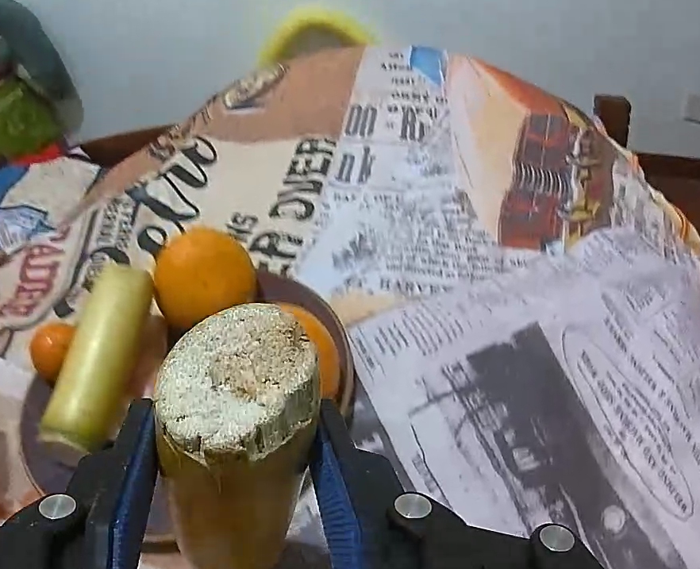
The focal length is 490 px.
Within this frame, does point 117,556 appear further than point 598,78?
No

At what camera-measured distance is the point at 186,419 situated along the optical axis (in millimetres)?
93

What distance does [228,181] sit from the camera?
46.6cm

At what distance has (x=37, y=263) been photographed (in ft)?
1.205

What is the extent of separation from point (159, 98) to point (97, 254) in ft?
4.319

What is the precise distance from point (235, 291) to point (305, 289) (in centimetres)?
4.3

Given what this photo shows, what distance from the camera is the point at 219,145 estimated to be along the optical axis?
1.667ft

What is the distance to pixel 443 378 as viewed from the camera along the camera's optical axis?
0.841ft

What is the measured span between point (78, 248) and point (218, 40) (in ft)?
3.961

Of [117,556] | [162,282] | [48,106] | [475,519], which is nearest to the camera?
[117,556]

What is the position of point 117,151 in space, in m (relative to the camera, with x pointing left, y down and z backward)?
(0.477, -0.287, -0.922)

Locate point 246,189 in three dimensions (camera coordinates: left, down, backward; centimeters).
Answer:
(9.6, -9.1, -45.4)

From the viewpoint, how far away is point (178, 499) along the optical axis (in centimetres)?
10.4

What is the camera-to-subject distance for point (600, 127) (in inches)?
28.60

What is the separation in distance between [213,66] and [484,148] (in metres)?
1.221

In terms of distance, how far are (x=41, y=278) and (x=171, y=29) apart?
1.277 meters

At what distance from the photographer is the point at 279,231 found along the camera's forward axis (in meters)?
0.399

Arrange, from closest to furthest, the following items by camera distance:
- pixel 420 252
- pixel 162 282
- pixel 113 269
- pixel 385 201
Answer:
pixel 113 269
pixel 162 282
pixel 420 252
pixel 385 201

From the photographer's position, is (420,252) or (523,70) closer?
(420,252)

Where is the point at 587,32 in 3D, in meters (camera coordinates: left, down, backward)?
(-0.752, -0.724, -1.201)

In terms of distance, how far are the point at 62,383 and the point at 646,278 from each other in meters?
0.378

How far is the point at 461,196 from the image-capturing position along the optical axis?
0.401 metres
